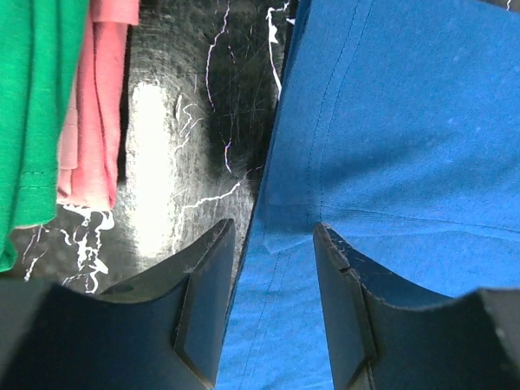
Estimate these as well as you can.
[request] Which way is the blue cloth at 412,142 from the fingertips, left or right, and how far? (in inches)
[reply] 2.8 inches to the right, approximately.
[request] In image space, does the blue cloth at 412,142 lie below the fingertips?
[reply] No.
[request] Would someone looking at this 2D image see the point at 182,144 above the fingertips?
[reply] Yes.
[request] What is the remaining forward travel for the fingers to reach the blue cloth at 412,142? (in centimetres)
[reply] Still 4.9 centimetres.
